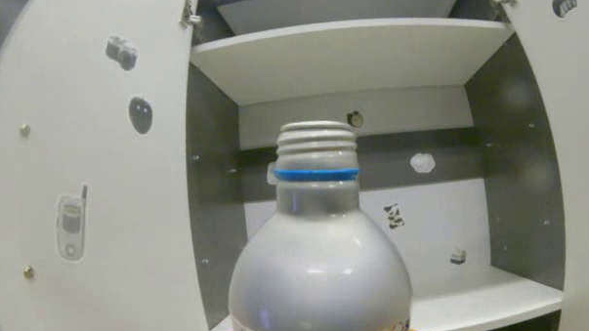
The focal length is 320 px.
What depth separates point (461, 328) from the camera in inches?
10.41

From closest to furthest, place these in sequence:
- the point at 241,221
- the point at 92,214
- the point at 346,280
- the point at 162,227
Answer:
the point at 346,280
the point at 92,214
the point at 162,227
the point at 241,221

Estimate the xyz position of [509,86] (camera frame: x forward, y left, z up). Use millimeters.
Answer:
(392, -330, 151)

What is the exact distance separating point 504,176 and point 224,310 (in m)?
0.516

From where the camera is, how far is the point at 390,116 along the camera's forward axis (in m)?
0.591

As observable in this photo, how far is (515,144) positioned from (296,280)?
479 millimetres

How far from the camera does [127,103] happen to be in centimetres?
25.3

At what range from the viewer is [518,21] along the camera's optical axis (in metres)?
0.306

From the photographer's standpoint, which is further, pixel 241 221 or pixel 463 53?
pixel 241 221

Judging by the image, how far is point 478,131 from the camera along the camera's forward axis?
0.544 meters

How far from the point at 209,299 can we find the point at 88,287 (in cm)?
21.4

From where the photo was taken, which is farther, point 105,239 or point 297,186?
point 105,239

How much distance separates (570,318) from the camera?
0.690 feet

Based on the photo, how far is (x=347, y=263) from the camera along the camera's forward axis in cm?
8.1

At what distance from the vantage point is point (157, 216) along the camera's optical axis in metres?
0.283

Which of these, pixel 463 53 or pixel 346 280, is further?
pixel 463 53

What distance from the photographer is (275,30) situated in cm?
39.3

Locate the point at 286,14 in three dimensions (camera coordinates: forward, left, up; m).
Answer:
(0.544, 0.022, 0.335)

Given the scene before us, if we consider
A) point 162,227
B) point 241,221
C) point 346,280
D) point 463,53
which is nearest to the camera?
point 346,280

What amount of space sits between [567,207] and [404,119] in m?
0.374

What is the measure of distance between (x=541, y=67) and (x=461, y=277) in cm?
42.2

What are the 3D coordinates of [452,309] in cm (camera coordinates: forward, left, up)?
(33.3, -20.7, -21.4)

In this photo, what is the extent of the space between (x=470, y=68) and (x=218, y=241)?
55.4 cm
